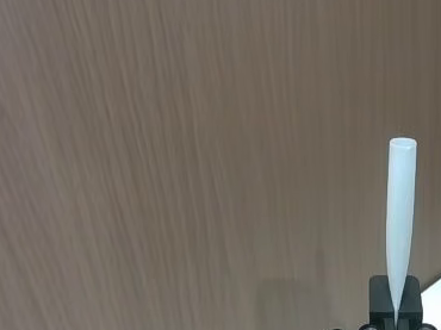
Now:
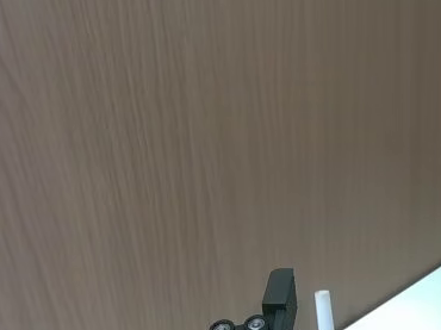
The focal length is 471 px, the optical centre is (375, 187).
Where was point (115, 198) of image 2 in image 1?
[114, 207]
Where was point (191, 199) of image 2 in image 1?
[200, 204]
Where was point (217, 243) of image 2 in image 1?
[230, 251]
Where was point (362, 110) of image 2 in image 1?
[381, 98]
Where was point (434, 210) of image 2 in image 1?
out of view
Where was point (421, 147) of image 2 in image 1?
out of view
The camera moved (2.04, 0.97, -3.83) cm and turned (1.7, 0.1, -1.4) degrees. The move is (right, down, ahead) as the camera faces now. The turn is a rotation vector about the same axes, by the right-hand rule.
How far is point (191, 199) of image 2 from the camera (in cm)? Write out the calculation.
Match in image 1: (200, 204)
Lens distortion: small
Without the rotation = (200, 204) rotated by (-1.7, -0.1, 1.4) degrees = (198, 214)
Parallax in y = 214 - 199 = 15 px
Pixels from centre = 214 - 187 = 27 px
Depth = (focal length * move down - pixels from centre * move ahead) / parallax = (471 * 0.97 - 27 * (-3.83)) / 15 = (456.87 - (-103.41)) / 15 = 560.28 / 15 = 37.4 cm
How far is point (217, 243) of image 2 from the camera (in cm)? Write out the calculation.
Match in image 1: (230, 251)
Lens distortion: small
Without the rotation = (230, 251) rotated by (-1.7, -0.1, 1.4) degrees = (227, 262)
Parallax in y = 262 - 243 = 19 px
Pixels from centre = 262 - 187 = 75 px
Depth = (focal length * move down - pixels from centre * move ahead) / parallax = (471 * 0.97 - 75 * (-3.83)) / 19 = (456.87 - (-287.25)) / 19 = 744.12 / 19 = 39.2 cm
